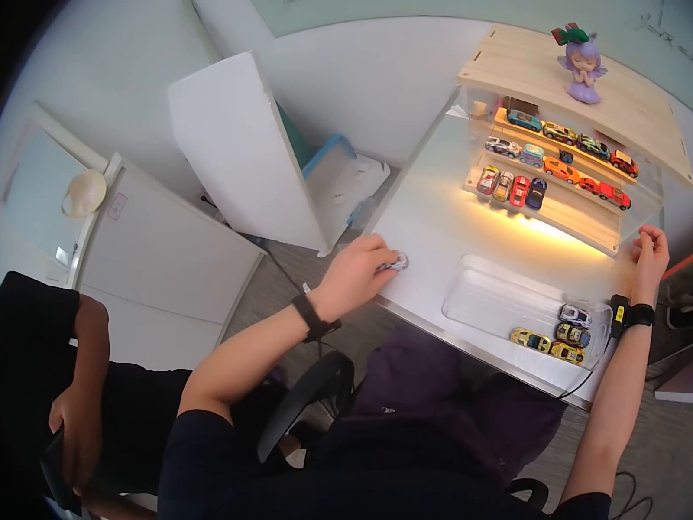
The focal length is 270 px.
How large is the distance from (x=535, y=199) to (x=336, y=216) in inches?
43.21

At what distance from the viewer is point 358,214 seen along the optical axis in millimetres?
1401

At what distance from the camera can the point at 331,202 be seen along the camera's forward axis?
139.2cm

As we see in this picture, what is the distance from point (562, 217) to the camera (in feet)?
1.16

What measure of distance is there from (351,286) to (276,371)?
3.122ft

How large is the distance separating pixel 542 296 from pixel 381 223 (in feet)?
1.30

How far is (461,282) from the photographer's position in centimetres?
40.5

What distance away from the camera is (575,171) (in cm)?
31.4

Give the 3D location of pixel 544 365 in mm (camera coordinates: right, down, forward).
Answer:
(304, 167, 308)

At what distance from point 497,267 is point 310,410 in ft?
3.60

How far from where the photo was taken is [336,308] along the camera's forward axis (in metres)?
0.38

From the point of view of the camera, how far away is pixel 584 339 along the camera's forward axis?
0.896 feet

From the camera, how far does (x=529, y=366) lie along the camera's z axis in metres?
0.32

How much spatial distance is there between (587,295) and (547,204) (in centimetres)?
17.9

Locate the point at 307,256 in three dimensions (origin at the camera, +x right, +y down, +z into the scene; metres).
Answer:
(-0.216, -0.018, 1.470)

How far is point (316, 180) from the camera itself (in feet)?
4.60

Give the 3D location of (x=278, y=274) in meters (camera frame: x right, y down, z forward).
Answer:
(-0.379, 0.080, 1.461)

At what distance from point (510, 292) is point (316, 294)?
30.3 cm
